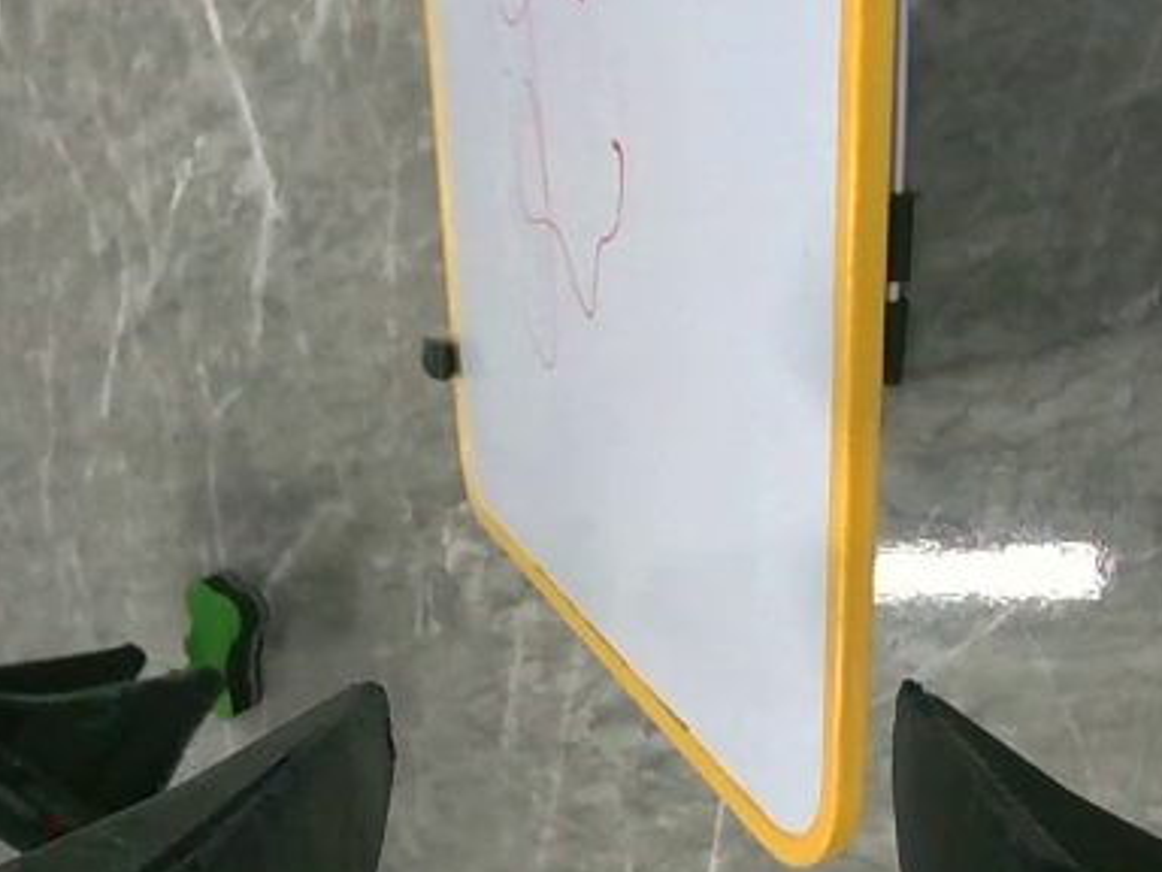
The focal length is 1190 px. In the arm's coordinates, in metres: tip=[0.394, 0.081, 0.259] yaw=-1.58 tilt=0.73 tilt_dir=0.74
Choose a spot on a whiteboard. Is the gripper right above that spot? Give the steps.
Whiteboard: pixel (664, 19)
Going straight down, the gripper lands at: (813, 584)
Gap right in the picture ≈ -0.051 m
Gap up in the picture ≈ 0.087 m
Picture right, in the arm's axes = (cos(yaw), sin(yaw)) = (cos(-1.58), sin(-1.58)) = (-0.009, -1.000)
Picture up, in the arm's axes = (-sin(yaw), cos(yaw)) = (1.000, -0.009)
Move = gap right × picture right + gap up × picture up = -0.051 × (-0.009, -1.000) + 0.087 × (1.000, -0.009) = (0.087, 0.050) m
Target = tip + move = (0.394, 0.081) + (0.087, 0.050) = (0.481, 0.131) m
Distance to move = √(0.087² + 0.050²) = 0.100 m
Lined up (within 0.02 m)? 0.100 ≥ 0.02, so no
